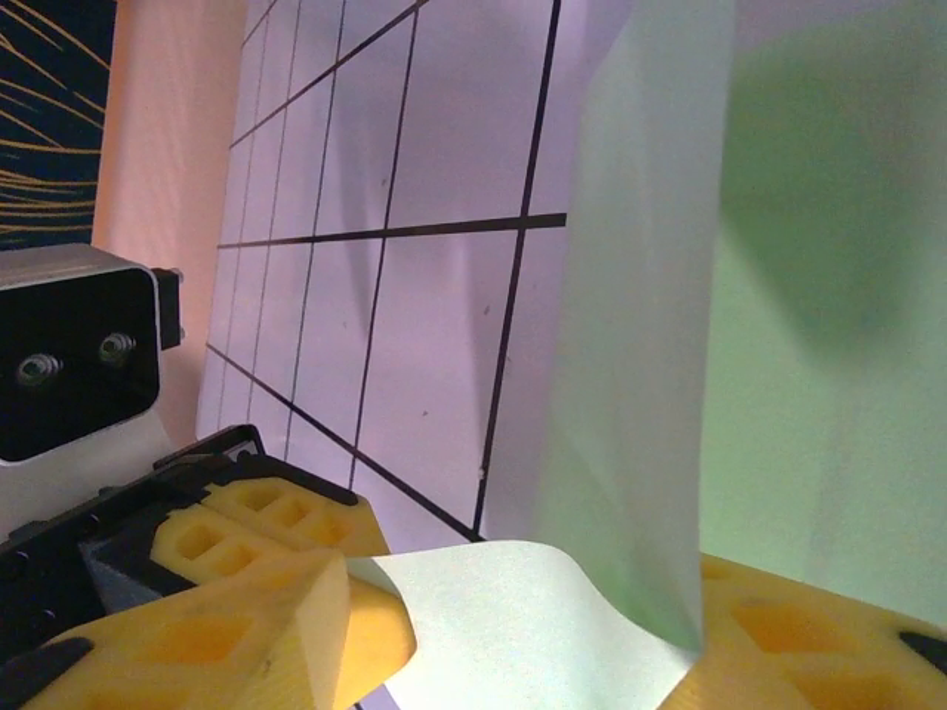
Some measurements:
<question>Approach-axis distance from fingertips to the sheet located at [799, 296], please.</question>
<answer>Roughly 1.3 inches.</answer>
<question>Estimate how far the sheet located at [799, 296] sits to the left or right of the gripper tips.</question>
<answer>2.3 inches to the right.</answer>
